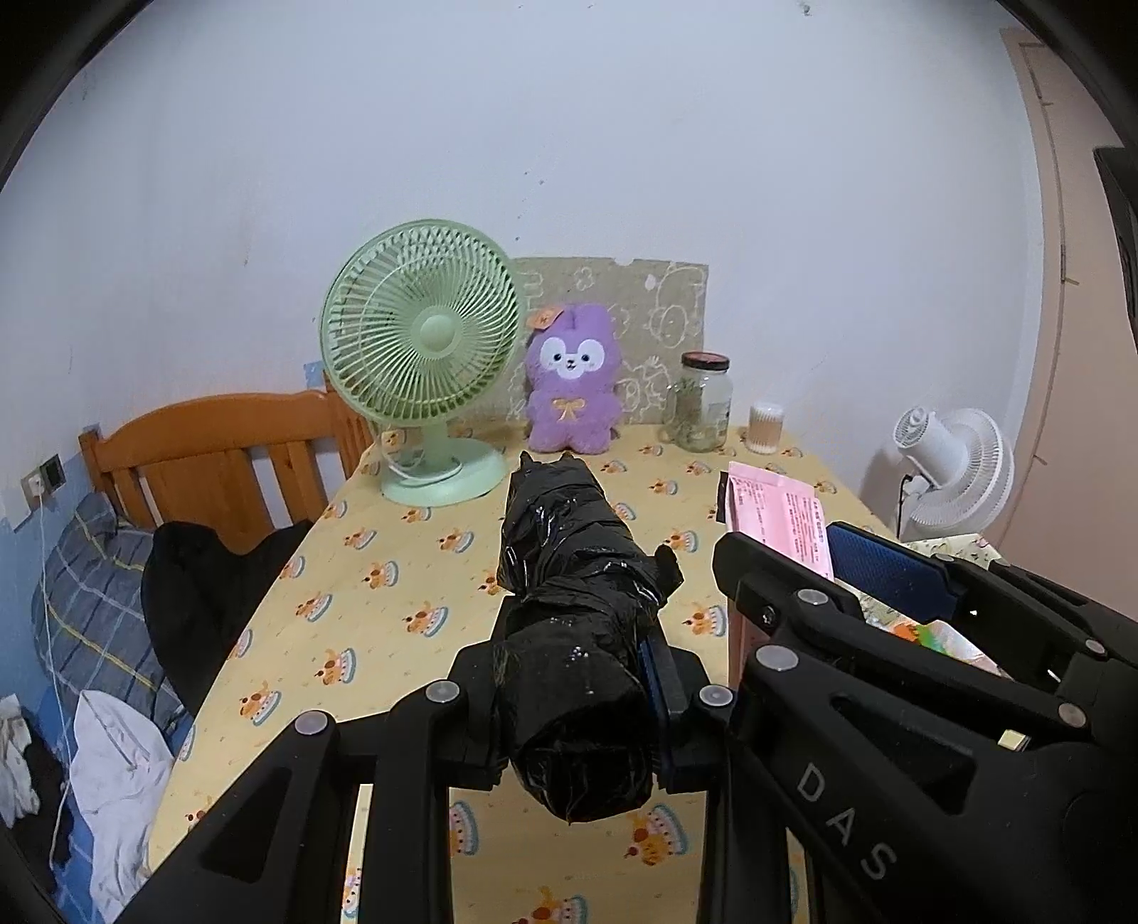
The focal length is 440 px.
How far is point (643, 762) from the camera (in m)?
0.070
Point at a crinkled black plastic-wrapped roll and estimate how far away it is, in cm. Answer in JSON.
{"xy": [578, 726], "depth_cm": 6.5}
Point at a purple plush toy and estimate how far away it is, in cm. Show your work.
Location: (575, 357)
Endpoints: (529, 379), (616, 379)
Size in pixels = 616 - 529 = 87 px
Real size ~ 12.6 cm
Distance from the camera = focal length * real size / size in pixels = 440 * 12.6 / 87 = 63.7 cm
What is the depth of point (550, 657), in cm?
7.4
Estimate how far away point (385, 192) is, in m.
0.513
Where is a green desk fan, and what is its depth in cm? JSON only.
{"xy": [420, 313], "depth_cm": 36.7}
